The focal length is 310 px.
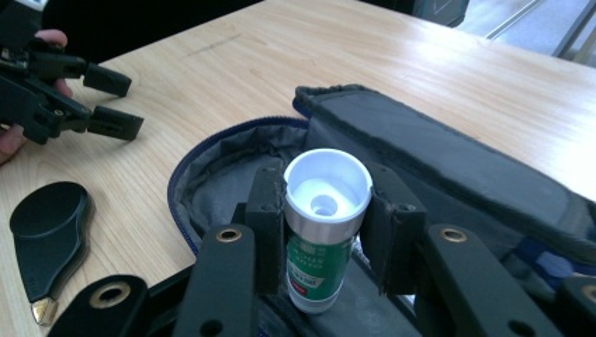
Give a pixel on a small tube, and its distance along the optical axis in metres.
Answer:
(324, 239), 0.089 metres

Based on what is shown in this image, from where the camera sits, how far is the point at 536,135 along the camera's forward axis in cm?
25.5

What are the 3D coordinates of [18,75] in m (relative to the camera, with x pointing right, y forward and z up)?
(-0.203, 0.222, 0.069)

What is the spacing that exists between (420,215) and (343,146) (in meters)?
0.140

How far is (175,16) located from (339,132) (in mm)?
453

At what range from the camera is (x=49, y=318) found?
0.575 ft

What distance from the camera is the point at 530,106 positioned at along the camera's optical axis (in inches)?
11.08

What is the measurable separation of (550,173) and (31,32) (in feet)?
1.293

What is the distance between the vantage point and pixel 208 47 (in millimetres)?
400

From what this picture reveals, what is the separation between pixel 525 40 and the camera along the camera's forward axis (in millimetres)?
1635

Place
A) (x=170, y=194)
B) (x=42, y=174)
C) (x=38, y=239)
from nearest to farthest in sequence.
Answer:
(x=170, y=194)
(x=38, y=239)
(x=42, y=174)

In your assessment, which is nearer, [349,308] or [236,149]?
[349,308]

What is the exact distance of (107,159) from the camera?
0.267 m

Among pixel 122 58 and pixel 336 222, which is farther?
pixel 122 58

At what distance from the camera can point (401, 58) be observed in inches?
13.89

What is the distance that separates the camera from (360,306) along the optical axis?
162 mm

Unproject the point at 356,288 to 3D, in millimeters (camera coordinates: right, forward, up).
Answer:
(33, 169, -66)

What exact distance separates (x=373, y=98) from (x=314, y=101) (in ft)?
0.210
